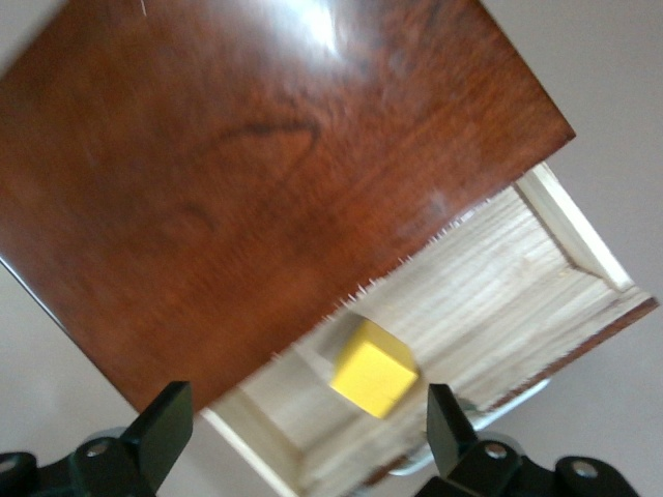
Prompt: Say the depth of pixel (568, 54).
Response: 410 millimeters.

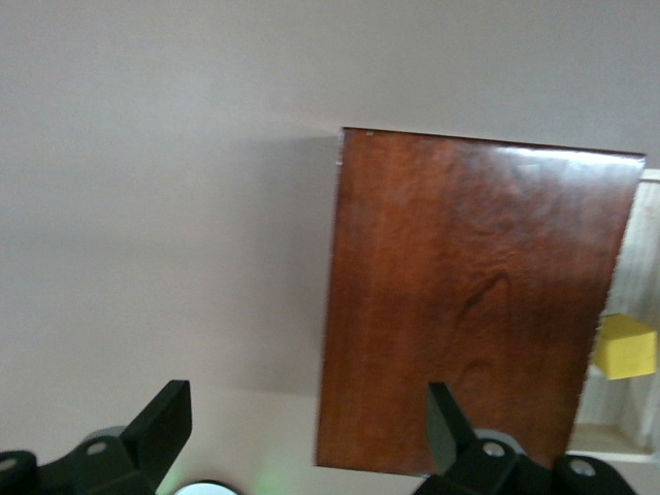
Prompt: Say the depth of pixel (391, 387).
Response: 395 millimeters.

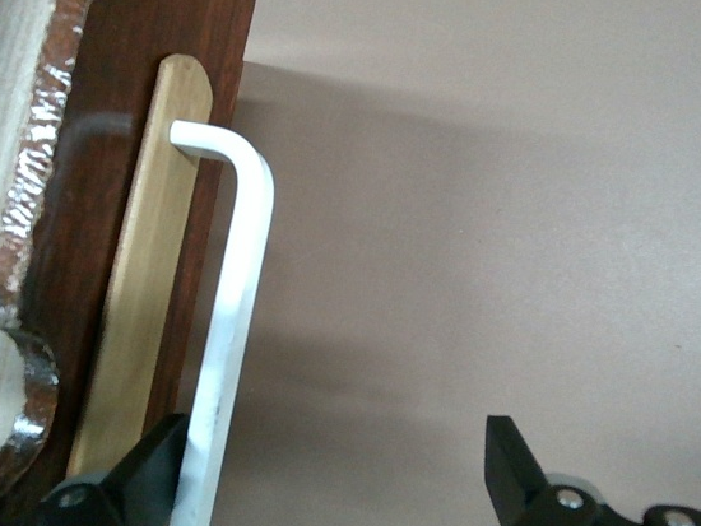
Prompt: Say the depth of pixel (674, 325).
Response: 247 millimeters.

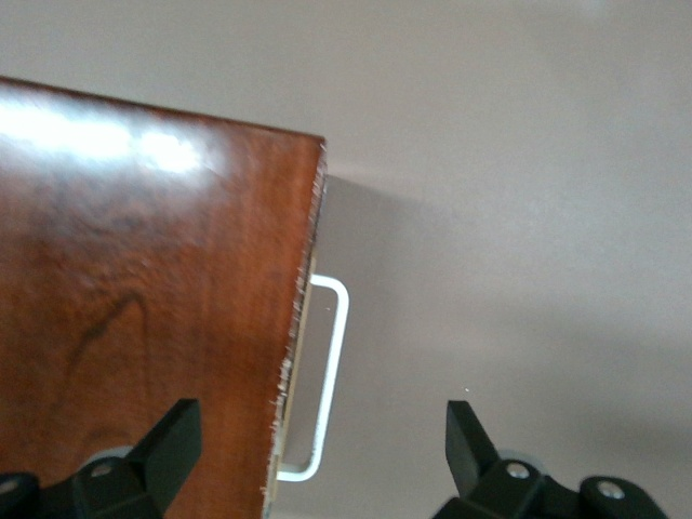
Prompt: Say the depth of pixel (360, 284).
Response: 478 millimeters.

